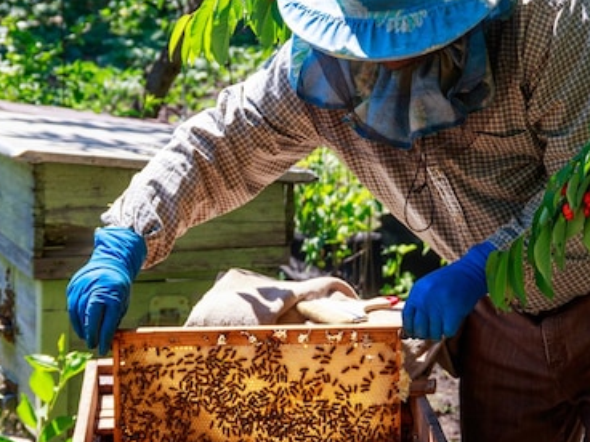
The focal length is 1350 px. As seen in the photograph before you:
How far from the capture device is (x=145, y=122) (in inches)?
163

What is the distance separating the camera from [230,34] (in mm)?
2732

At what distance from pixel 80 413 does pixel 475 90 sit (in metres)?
0.79

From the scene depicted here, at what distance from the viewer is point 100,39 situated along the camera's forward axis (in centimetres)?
891

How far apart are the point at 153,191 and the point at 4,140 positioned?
3.54 feet

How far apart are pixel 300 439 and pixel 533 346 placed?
453 millimetres

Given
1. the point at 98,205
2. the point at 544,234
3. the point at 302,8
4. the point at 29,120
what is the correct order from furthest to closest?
1. the point at 29,120
2. the point at 98,205
3. the point at 302,8
4. the point at 544,234

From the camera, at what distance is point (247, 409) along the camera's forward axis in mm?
2267

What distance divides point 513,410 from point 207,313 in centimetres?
59

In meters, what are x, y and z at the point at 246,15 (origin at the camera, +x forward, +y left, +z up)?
(2.71, 0.10, 0.41)

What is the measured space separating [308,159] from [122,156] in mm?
1892

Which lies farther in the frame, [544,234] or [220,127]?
[220,127]

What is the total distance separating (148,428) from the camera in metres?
2.23

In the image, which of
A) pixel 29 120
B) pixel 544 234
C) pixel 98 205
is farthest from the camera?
pixel 29 120

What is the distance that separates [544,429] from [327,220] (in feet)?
7.49

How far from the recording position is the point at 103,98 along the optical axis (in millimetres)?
5719

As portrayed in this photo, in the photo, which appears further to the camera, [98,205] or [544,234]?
[98,205]

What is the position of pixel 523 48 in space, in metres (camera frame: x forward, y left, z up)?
(2.15, -0.37, 0.28)

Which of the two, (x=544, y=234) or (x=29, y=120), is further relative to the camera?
(x=29, y=120)

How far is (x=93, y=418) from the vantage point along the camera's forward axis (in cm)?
216

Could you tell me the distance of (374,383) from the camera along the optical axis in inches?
87.4

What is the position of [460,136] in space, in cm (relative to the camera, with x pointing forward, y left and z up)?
(226, -28, 14)

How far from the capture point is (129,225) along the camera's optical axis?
232 cm
